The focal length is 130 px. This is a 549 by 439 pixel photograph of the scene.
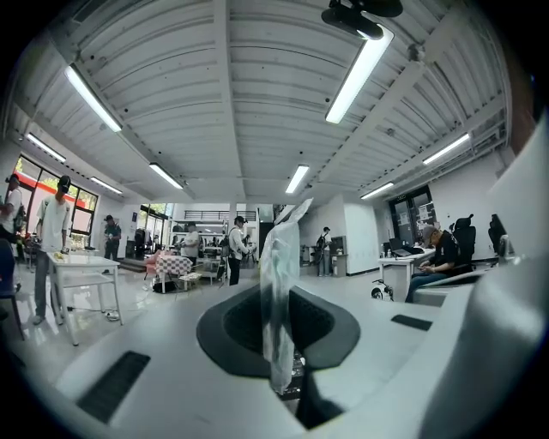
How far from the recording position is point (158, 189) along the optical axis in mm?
3555

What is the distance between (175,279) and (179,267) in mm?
389

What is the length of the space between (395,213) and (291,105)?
556.7 cm

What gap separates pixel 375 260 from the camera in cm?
375.0

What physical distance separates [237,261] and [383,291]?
2.426m

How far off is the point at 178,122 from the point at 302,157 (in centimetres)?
239.8

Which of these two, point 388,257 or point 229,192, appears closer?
point 388,257

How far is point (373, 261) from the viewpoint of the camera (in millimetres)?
3737

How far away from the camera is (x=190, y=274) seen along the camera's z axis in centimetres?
210.5

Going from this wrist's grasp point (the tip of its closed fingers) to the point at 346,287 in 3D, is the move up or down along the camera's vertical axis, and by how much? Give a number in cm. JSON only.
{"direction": "down", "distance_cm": 158.2}

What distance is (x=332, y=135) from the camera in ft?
6.376

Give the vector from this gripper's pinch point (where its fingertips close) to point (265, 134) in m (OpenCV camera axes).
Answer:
(-0.149, -1.491, 1.880)

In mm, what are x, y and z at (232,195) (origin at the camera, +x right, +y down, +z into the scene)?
(-1498, -812, 4595)

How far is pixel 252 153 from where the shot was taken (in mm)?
2457

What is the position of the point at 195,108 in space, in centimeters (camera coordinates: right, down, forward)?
(-112.3, -157.0, 134.9)

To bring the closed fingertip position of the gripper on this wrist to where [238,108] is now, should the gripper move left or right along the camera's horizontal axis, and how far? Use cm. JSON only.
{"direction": "left", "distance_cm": 49.9}

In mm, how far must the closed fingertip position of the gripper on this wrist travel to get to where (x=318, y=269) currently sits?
4706

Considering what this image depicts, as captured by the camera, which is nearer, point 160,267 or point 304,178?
point 160,267

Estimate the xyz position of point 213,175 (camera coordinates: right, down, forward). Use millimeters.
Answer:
(-1601, -1131, 3156)

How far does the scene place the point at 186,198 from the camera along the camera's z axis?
4.349 metres

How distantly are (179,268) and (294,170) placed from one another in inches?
138.65

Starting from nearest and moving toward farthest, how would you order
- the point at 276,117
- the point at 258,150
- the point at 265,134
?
1. the point at 276,117
2. the point at 265,134
3. the point at 258,150

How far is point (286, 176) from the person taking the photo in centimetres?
337.3

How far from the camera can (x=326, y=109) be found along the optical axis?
4.809ft

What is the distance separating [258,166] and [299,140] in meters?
1.173

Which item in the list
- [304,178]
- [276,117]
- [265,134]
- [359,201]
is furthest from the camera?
[359,201]

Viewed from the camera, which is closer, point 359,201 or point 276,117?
point 276,117
